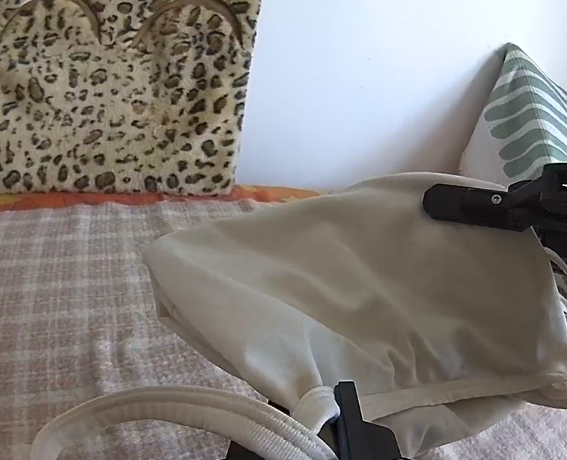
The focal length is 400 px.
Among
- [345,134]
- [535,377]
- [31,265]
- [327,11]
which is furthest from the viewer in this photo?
[345,134]

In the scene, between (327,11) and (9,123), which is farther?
(327,11)

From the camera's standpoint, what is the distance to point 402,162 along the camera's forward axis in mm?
771

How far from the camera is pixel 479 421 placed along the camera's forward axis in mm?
146

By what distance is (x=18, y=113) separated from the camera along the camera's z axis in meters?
0.402

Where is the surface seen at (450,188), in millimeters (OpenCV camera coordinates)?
(72, -20, 162)

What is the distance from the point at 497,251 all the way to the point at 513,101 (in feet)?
2.445

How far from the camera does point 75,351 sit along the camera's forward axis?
0.238 m

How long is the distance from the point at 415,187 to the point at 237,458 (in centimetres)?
13.6

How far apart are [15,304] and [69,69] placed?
304 mm

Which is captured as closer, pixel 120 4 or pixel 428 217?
pixel 428 217

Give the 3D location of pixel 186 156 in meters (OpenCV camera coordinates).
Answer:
(-0.123, -0.096, 0.491)

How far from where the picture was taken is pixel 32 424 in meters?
0.179

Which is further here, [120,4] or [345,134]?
[345,134]

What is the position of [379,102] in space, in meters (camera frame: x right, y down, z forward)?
(0.170, -0.238, 0.689)

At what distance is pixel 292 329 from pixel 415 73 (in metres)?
0.685

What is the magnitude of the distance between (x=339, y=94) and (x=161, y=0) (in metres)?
0.341

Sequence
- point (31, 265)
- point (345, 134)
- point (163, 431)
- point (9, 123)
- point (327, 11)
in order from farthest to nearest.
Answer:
1. point (345, 134)
2. point (327, 11)
3. point (9, 123)
4. point (31, 265)
5. point (163, 431)

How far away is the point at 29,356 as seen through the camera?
0.222m

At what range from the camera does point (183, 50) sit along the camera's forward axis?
0.455m

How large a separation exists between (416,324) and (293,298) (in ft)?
0.180

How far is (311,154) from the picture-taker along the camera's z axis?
0.686 metres

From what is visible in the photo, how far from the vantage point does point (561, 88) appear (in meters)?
0.809
